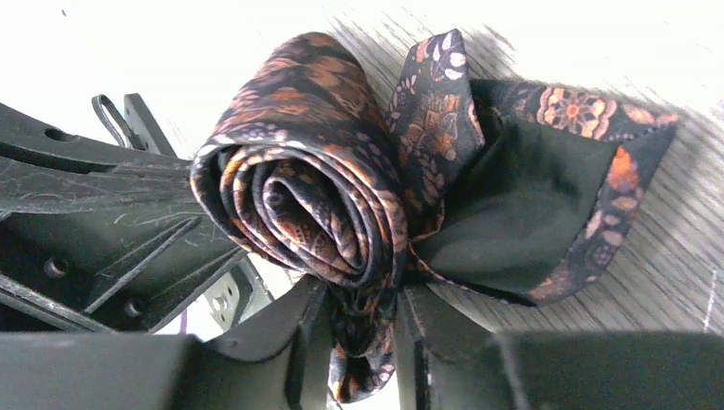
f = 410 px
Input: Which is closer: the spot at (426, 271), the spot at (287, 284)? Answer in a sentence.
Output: The nearer one is the spot at (426, 271).
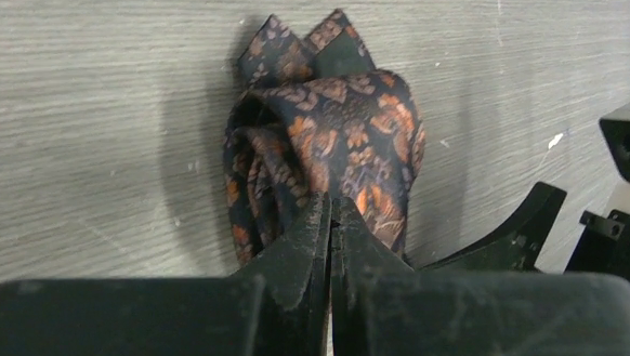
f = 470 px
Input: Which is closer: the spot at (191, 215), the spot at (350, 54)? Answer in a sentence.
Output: The nearer one is the spot at (191, 215).
